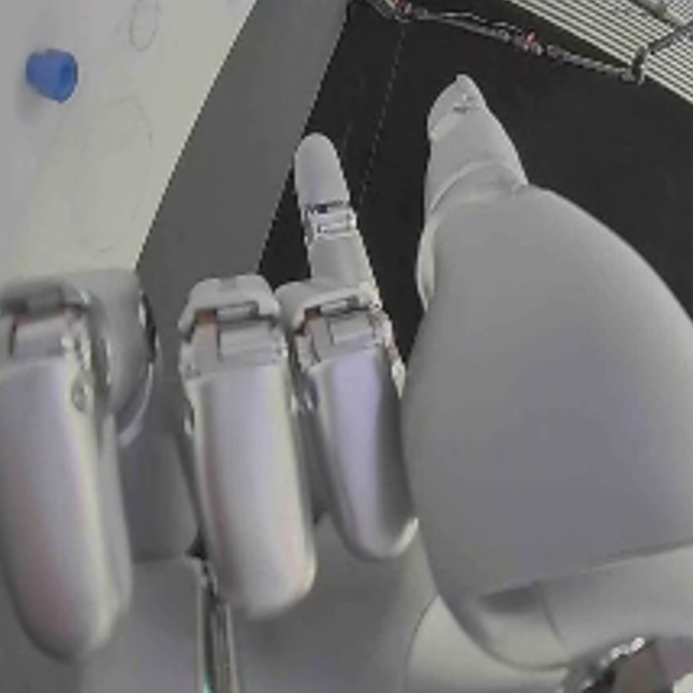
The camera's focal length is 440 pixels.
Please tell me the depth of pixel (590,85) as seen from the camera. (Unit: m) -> about 0.824 metres
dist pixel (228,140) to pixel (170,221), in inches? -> about 4.1 inches
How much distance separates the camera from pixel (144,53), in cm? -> about 19.6 centimetres
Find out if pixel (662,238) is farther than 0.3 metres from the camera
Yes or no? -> yes
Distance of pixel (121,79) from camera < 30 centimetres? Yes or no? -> yes
